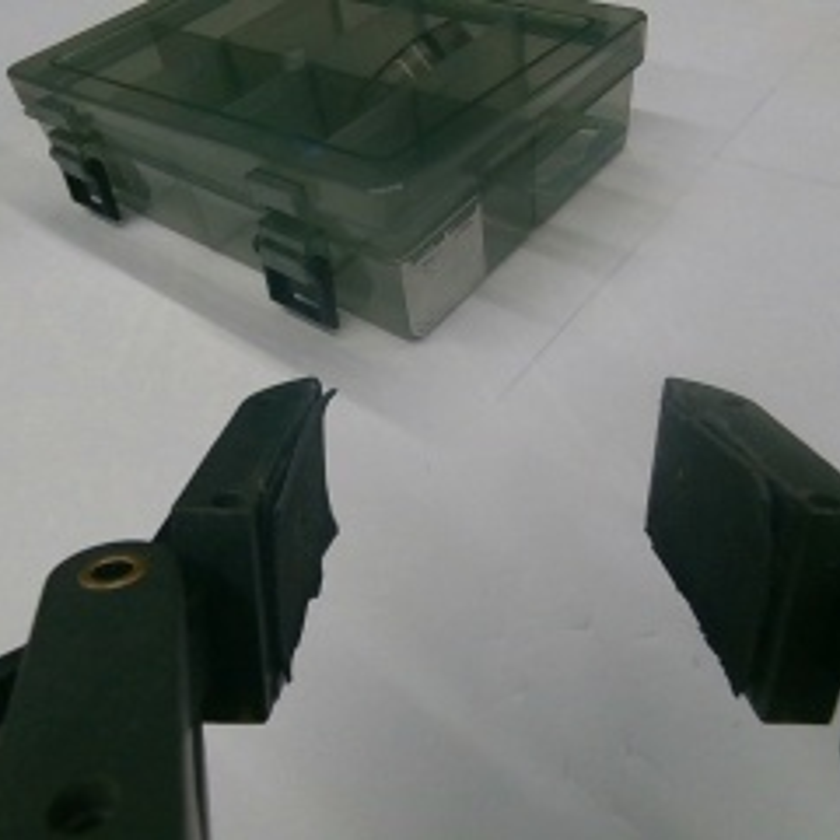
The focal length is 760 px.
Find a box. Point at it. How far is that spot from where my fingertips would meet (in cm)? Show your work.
Where the fingertips would meet: at (488, 478), depth ~ 11.2 cm
Box: at (232, 145), depth ~ 21.5 cm
Ahead = object depth - fingertip depth = 21.5 - 11.2 = 10.3 cm
Right of the fingertips ~ -6.4 cm
Down from the fingertips ~ -8.7 cm
Total distance = sqrt(ahead**2 + right**2 + down**2) = sqrt(10.3**2 + (-6.4)**2 + (-8.7)**2) = 14.9 cm
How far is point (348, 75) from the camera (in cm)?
25.7
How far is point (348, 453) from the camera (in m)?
0.20
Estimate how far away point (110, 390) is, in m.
0.23
